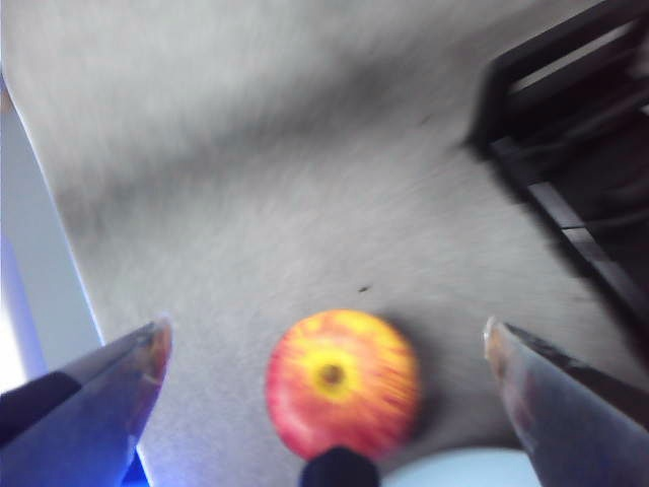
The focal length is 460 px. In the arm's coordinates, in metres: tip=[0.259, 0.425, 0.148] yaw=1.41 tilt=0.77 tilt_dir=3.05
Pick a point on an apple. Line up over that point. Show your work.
Apple: at (344, 381)
Where the gripper would land: (342, 371)
Offset right in the image ≈ 0.001 m
Offset up in the image ≈ -0.005 m
Image right, in the arm's axes = (cos(yaw), sin(yaw)) = (cos(1.41), sin(1.41)) = (0.160, 0.987)
Image up, in the arm's axes = (-sin(yaw), cos(yaw)) = (-0.987, 0.160)
Move = offset right × image right + offset up × image up = 0.001 × (0.160, 0.987) + (-0.005) × (-0.987, 0.160) = (0.005, 0.000) m
Goal = tip + move = (0.259, 0.425) + (0.005, 0.000) = (0.264, 0.425) m
Distance to move = √(0.005² + 0.000²) = 0.005 m
Lined up to begin with (within 0.02 m)? 0.005 < 0.02, so yes
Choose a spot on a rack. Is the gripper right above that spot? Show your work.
Rack: at (579, 152)
Where the gripper would land: (342, 371)
Offset right in the image ≈ 0.132 m
Offset up in the image ≈ 0.119 m
Image right, in the arm's axes = (cos(yaw), sin(yaw)) = (cos(1.41), sin(1.41)) = (0.160, 0.987)
Image up, in the arm's axes = (-sin(yaw), cos(yaw)) = (-0.987, 0.160)
Move = offset right × image right + offset up × image up = 0.132 × (0.160, 0.987) + 0.119 × (-0.987, 0.160) = (-0.096, 0.149) m
Goal = tip + move = (0.259, 0.425) + (-0.096, 0.149) = (0.163, 0.574) m
Distance to move = √((-0.096)² + 0.149²) = 0.177 m
Lined up (within 0.02 m)? 0.177 ≥ 0.02, so no
